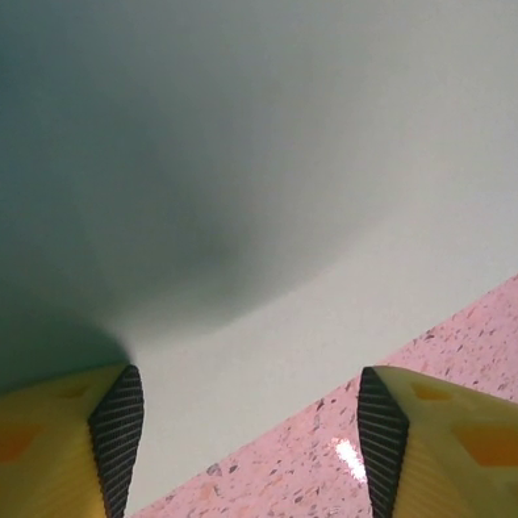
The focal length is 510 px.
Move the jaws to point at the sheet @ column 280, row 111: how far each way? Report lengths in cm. 0.5 centimetres to the right; 4.6 centimetres up
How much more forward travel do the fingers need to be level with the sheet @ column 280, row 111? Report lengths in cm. approx. 2.0 centimetres
